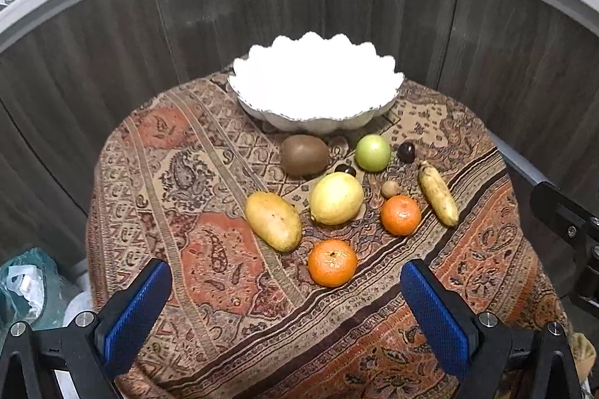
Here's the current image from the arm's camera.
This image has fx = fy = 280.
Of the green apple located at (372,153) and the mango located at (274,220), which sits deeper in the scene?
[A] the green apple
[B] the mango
A

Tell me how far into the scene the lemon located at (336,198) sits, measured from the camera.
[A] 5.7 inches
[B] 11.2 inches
B

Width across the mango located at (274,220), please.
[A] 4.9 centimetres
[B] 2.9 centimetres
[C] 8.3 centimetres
A

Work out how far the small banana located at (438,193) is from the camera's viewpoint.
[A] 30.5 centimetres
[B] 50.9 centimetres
A

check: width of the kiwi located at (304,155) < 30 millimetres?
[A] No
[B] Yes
A

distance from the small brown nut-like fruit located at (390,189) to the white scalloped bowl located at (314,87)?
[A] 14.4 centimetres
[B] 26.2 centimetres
B

